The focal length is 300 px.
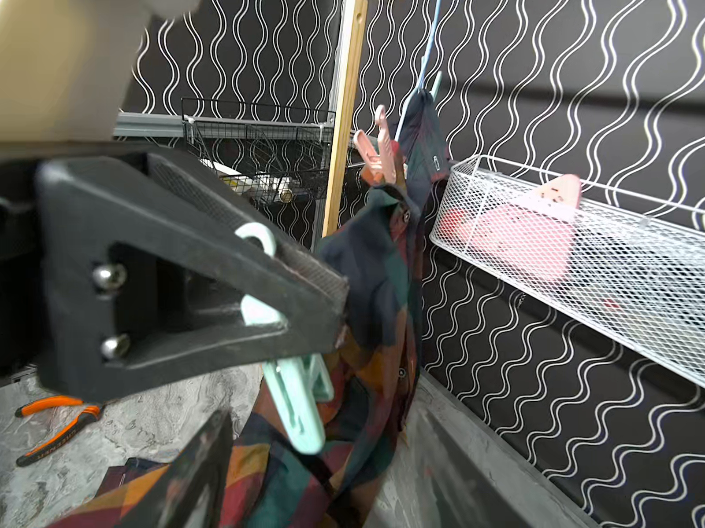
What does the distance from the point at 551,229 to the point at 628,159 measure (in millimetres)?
155

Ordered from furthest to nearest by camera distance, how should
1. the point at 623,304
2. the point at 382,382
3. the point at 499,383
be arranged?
the point at 499,383 → the point at 623,304 → the point at 382,382

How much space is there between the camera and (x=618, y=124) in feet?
1.38

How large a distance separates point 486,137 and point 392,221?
0.34 m

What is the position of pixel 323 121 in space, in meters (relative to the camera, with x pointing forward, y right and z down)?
(0.714, -0.075, -0.325)

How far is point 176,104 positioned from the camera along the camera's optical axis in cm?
48.4

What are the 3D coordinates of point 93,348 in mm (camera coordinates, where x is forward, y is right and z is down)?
(78, -74, 23)

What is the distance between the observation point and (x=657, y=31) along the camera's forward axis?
38.4 cm

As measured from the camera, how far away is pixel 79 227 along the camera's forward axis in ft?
0.22

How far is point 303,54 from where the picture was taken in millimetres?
609

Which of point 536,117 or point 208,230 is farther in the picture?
point 536,117

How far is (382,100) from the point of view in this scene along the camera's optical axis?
0.64 meters

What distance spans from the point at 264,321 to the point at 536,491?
0.61 meters

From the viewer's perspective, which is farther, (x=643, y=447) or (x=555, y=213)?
(x=643, y=447)

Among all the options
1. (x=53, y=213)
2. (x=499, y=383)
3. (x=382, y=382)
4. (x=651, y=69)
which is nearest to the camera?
(x=53, y=213)

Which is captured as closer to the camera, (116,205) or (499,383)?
(116,205)

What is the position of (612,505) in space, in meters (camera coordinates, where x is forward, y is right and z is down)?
(0.503, 0.396, 0.347)

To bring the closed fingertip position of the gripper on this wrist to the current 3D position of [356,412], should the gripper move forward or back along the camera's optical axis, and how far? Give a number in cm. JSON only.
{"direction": "forward", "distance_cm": 24.9}

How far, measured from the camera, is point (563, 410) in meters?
0.53

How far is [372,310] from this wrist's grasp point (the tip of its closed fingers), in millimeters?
196

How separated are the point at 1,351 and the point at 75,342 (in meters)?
0.02

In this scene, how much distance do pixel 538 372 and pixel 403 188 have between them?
43.7cm

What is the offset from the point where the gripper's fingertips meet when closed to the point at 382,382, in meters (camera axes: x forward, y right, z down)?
(0.223, 0.039, 0.067)

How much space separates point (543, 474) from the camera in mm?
535

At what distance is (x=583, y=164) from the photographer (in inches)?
17.71

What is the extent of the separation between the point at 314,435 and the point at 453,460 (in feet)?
0.16

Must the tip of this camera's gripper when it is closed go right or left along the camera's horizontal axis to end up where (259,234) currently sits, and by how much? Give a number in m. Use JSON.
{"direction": "left", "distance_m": 0.021}
